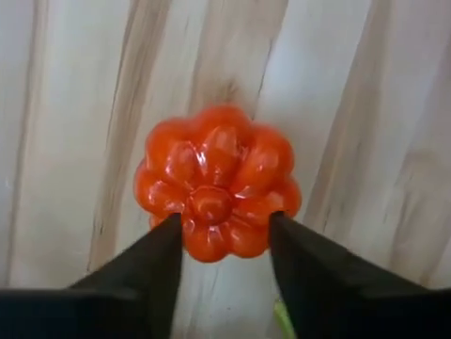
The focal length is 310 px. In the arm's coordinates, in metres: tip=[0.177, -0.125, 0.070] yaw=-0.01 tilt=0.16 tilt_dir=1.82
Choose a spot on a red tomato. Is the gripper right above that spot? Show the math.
Red tomato: at (214, 184)
Going straight down, the gripper lands at: (224, 207)
Gap right in the picture ≈ -0.004 m
Gap up in the picture ≈ 0.010 m
Picture right, in the arm's axes = (cos(yaw), sin(yaw)) = (cos(-0.01), sin(-0.01)) = (1.000, -0.010)
Picture up, in the arm's axes = (-sin(yaw), cos(yaw)) = (0.010, 1.000)
Move = gap right * picture right + gap up * picture up = -0.004 * (1.000, -0.010) + 0.010 * (0.010, 1.000) = (-0.004, 0.010) m
Goal = tip + move = (0.177, -0.125) + (-0.004, 0.010) = (0.173, -0.115) m
Distance to move = sqrt((-0.004)^2 + 0.010^2) = 0.011 m
Lined up (within 0.02 m)? 0.011 < 0.02, so yes
